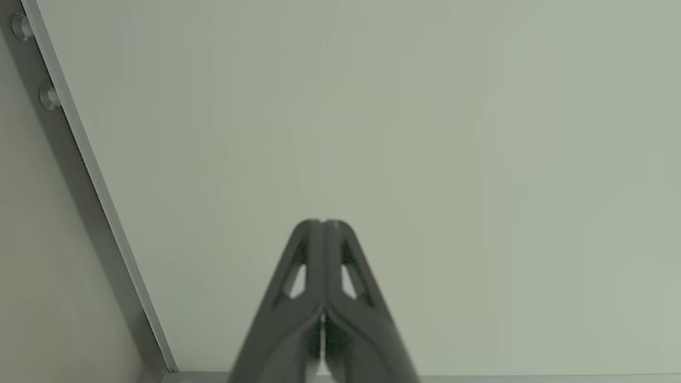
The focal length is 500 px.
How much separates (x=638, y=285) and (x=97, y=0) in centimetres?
84.0

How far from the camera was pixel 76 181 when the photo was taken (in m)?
0.779

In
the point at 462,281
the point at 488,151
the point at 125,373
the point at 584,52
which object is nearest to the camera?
the point at 584,52

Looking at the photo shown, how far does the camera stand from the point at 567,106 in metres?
0.610

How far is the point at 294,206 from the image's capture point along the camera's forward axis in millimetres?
717

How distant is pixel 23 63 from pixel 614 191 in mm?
827

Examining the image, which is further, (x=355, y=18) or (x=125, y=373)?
(x=125, y=373)

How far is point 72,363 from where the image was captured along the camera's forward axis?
2.417 ft

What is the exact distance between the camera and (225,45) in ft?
1.987

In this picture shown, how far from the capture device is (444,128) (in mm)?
641

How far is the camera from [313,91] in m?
0.630

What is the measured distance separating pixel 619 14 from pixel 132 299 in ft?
2.916

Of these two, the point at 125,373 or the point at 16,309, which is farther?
the point at 125,373

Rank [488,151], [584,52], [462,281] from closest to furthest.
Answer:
[584,52]
[488,151]
[462,281]

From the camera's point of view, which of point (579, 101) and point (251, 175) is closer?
point (579, 101)

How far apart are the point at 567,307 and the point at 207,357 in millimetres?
628

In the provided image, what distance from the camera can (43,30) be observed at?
60.9 centimetres

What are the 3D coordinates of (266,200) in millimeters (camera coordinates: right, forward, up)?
(-107, 715, -13)

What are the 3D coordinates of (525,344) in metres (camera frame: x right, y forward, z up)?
(0.308, 0.826, -0.254)

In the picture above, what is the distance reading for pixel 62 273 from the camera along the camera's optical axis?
73.0cm

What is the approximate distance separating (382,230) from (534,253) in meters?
0.222

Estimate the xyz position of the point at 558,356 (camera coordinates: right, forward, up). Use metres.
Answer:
(0.367, 0.835, -0.277)

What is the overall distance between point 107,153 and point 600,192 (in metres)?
0.681
